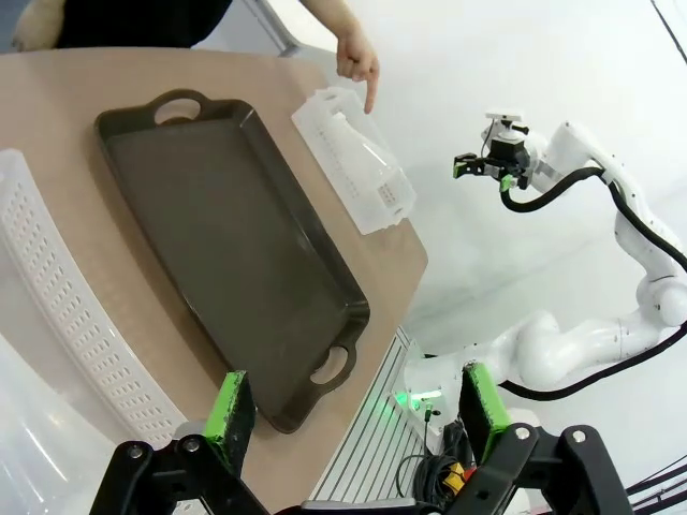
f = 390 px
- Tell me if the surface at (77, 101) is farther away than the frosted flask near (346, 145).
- No
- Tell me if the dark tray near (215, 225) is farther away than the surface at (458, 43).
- No
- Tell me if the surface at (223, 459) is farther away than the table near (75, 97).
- No
